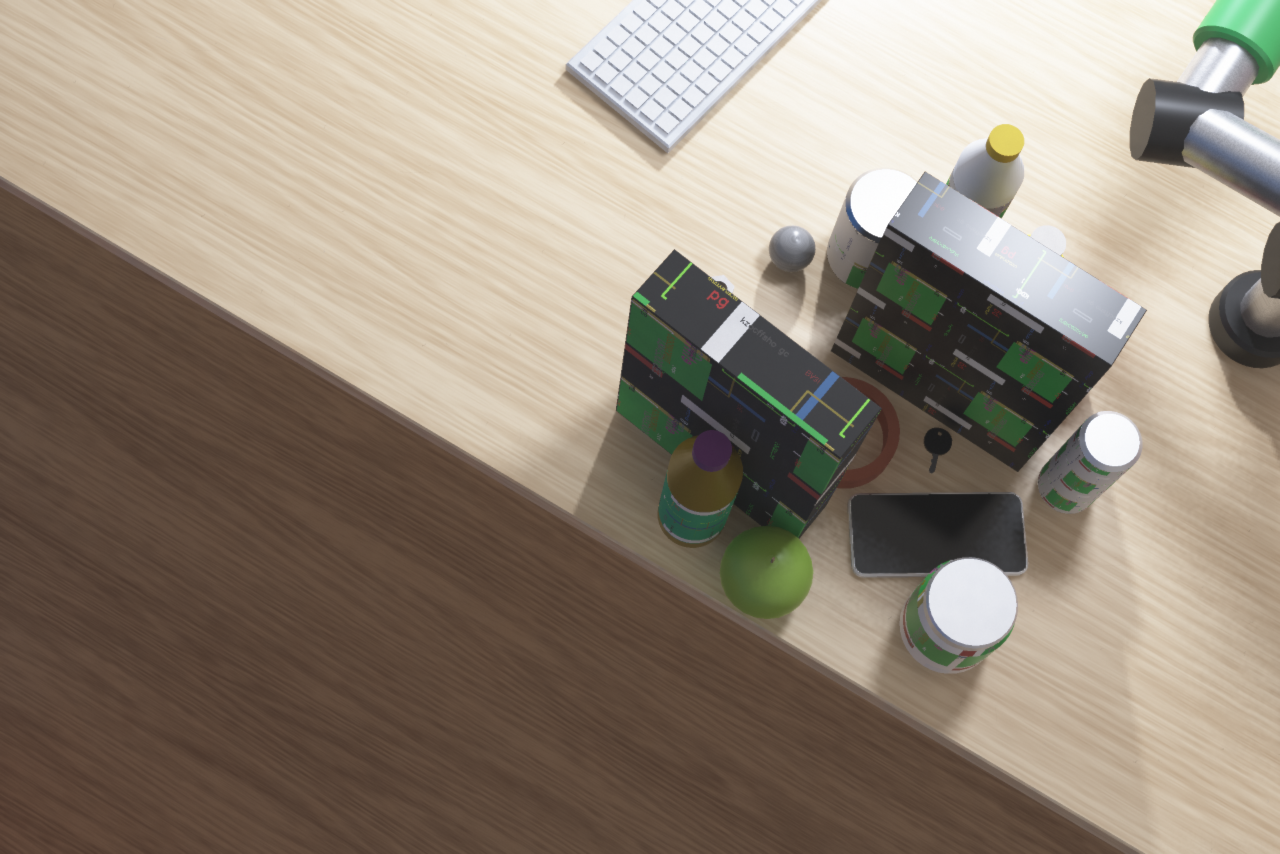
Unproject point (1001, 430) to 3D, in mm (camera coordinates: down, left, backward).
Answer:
(3, -313, -1528)

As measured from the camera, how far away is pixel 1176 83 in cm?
141.7

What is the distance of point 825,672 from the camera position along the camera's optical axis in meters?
1.529

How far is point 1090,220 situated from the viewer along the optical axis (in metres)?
1.664

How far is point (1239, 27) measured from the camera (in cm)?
141.1

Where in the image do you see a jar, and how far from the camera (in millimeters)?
(959, 615), 1431 millimeters

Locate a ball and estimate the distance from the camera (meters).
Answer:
[792, 248], 1.591 meters

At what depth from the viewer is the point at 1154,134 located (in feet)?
4.606

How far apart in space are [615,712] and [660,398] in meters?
0.942

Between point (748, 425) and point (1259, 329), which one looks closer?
point (748, 425)

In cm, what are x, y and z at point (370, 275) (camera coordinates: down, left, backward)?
(-13.7, 24.5, -160.3)

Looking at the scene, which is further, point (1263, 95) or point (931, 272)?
point (1263, 95)

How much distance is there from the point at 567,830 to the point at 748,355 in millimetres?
1121

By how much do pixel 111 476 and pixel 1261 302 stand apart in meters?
1.513

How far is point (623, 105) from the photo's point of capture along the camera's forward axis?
1658mm

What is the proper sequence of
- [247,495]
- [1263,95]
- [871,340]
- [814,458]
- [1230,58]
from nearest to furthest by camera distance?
[814,458] → [1230,58] → [871,340] → [1263,95] → [247,495]

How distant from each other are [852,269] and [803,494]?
27.4 cm

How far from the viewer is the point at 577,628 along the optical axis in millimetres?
2350

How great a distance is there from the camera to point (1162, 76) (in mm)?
1718
